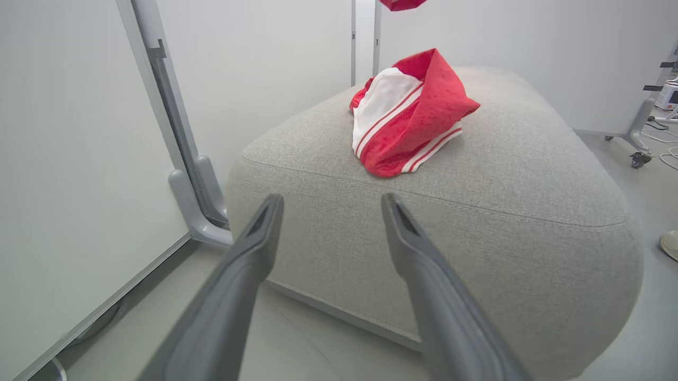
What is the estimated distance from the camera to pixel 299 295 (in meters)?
0.451

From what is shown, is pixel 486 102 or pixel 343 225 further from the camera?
pixel 486 102

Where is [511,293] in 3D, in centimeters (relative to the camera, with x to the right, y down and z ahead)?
(17.6, 11.3, 25.8)

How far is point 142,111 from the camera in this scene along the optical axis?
1.607 ft

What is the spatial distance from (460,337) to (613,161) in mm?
1468

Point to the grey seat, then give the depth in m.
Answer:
[529,175], 0.278 m

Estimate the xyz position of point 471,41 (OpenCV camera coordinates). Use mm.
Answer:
(590, -631, 1131)

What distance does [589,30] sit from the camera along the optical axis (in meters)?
0.942

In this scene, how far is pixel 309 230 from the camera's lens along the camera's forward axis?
13.84 inches

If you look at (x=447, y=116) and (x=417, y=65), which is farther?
(x=417, y=65)

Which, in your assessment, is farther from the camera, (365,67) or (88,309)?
(365,67)

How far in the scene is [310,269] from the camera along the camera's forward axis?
0.385m

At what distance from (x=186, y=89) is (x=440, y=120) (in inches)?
21.61

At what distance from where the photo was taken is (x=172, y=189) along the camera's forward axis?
57.6cm

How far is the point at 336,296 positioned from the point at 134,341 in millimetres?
426

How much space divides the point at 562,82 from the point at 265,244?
4.764ft

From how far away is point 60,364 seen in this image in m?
0.429

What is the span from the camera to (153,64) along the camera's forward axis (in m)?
0.497
